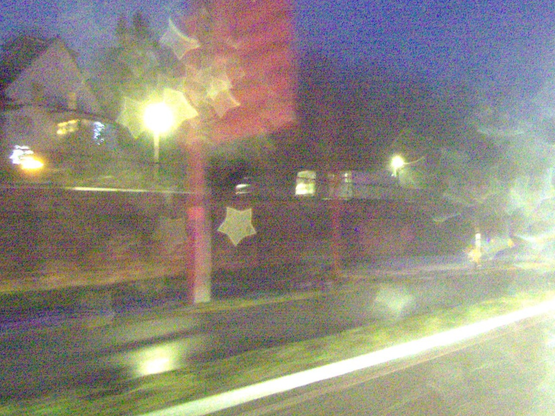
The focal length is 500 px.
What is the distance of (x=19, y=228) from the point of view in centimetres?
1216

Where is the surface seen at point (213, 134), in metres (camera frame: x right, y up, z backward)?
(-1.13, 1.25, -8.82)

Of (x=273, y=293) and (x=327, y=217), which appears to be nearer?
(x=273, y=293)

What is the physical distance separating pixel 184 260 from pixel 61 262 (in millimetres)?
4676

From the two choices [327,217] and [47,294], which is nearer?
[47,294]

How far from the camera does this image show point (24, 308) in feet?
31.1

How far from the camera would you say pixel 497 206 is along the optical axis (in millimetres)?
44479

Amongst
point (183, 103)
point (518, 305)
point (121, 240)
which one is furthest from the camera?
point (121, 240)

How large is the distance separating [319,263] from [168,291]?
36.0 feet

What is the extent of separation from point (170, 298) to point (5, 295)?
435cm

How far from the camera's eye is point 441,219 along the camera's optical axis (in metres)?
41.7

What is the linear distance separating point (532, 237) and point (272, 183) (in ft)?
92.3

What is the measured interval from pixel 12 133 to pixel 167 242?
90.6 ft

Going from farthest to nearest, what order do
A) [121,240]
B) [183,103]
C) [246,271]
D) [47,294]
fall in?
[246,271] > [121,240] > [47,294] > [183,103]

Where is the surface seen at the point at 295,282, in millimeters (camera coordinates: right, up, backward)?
(473, -1941, -13468)

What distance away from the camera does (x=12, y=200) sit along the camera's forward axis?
39.7 feet

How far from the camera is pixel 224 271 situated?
17.9 m

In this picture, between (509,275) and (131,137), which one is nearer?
(509,275)

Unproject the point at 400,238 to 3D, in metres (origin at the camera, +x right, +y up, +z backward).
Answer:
(8.30, -1.98, -34.01)

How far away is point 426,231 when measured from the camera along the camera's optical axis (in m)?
38.4

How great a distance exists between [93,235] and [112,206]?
41.6 inches

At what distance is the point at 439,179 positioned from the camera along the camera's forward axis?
143 ft

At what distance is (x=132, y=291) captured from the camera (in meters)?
12.0
